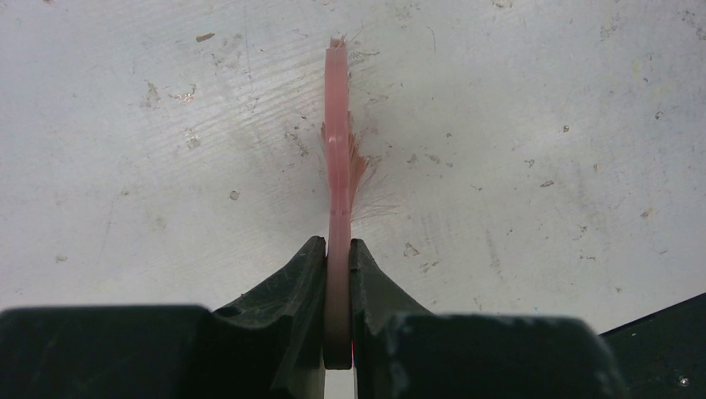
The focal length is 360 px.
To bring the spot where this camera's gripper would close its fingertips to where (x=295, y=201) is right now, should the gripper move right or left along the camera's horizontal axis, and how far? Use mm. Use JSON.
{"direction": "left", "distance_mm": 36}

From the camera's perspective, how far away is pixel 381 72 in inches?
10.12

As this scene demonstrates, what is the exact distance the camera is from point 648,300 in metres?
0.323

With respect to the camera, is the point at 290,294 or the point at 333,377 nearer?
the point at 290,294

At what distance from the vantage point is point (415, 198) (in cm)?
28.1

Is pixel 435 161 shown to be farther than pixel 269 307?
Yes

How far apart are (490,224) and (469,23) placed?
0.500ft

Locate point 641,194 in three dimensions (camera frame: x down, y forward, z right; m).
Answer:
(-0.008, 0.298, 0.244)

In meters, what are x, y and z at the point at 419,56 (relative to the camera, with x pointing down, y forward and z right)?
(-0.106, 0.257, 0.049)

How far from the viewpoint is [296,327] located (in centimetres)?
7.6

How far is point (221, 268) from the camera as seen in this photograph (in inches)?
10.95

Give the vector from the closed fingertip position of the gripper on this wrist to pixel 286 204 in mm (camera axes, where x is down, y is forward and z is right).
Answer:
(-17, 122, -43)

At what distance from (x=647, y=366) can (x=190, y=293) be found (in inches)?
16.49

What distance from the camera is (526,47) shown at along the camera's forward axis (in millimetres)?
263

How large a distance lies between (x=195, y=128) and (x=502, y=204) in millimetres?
240

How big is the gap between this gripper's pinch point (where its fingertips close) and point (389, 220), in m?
0.138

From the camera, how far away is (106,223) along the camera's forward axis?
0.859ft

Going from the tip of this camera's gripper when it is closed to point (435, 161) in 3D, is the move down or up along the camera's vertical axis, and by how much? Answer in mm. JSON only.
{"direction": "up", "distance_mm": 49}

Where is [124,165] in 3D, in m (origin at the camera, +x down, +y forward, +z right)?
(-0.027, 0.254, -0.161)

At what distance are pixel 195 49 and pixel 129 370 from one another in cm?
25.7

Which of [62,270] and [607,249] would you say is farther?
[607,249]

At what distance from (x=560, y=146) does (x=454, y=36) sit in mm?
120

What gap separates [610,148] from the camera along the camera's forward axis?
0.940ft

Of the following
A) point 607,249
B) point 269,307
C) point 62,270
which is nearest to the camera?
point 269,307

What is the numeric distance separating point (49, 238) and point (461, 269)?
1.037ft

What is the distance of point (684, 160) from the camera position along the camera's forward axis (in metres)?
0.295

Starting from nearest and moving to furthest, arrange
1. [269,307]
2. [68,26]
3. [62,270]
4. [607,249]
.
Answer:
[269,307], [68,26], [62,270], [607,249]
